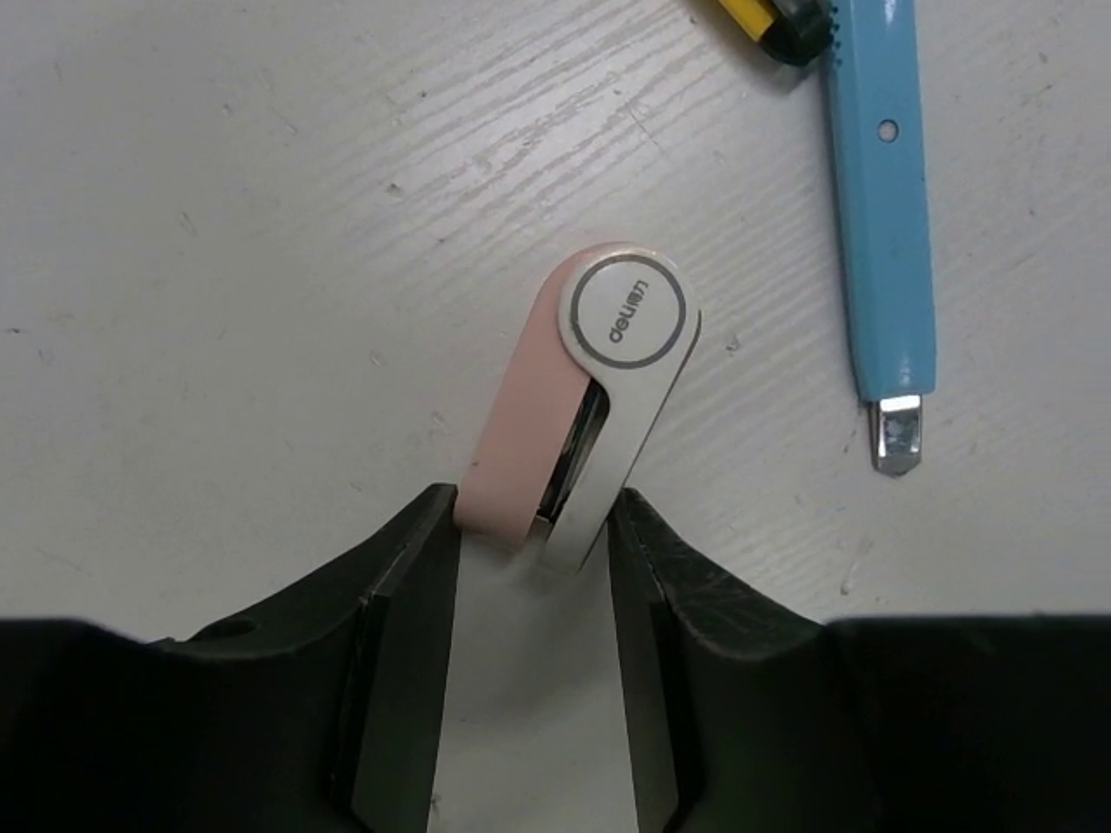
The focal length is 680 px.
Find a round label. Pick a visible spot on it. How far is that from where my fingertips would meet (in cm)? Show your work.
Where the fingertips would meet: pixel (533, 500), depth ≈ 14.9 cm
Round label: pixel (627, 302), depth ≈ 12.4 cm
Forward = object depth − fingertip depth = 12.4 − 14.9 = -2.5 cm
Right of the fingertips ≈ 1.8 cm
Down from the fingertips ≈ -3.9 cm
Total distance = √(forward² + right² + down²) = √((-2.5)² + 1.8² + (-3.9)²) = 5.0 cm
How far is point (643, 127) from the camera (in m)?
0.148
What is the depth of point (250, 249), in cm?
14.5
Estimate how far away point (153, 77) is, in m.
0.142
